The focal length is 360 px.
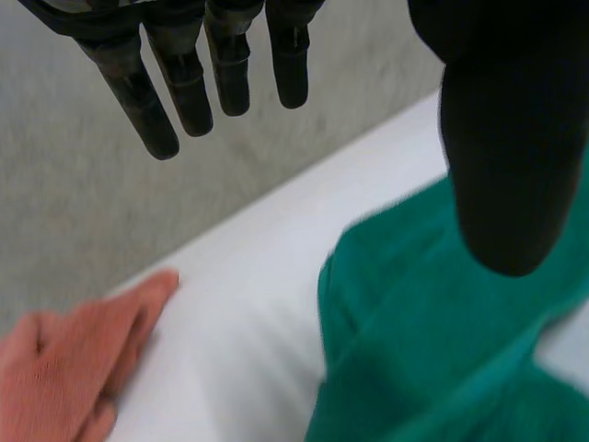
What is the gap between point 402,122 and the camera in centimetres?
77.6

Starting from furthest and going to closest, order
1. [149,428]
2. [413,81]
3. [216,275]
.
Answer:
[413,81], [216,275], [149,428]

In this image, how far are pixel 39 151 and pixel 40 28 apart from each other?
18.0cm

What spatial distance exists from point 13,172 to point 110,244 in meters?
0.177

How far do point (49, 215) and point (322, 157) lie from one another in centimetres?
51.9

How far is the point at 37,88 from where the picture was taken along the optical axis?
1.773 feet

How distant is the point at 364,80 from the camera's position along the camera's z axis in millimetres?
798

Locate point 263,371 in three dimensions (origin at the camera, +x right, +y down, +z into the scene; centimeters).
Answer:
(-2.6, 12.2, 29.9)

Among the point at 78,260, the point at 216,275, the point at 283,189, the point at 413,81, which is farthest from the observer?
the point at 413,81

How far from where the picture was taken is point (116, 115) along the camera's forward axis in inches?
23.41

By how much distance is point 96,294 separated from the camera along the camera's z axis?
2.076ft

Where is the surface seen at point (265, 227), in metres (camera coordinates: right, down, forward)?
(-0.048, 0.006, 0.578)

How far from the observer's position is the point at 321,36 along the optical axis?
731mm

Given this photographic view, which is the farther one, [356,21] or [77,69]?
[356,21]

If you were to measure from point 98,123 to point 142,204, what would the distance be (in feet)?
0.489

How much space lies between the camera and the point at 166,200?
0.657m

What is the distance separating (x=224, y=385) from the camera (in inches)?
12.00

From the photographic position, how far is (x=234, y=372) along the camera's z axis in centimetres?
31.3

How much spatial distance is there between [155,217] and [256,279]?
1.012 feet

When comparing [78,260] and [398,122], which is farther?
[398,122]

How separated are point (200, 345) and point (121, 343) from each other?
74mm

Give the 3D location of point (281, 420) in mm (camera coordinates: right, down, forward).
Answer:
(-10, 138, 252)

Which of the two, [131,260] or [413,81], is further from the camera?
[413,81]
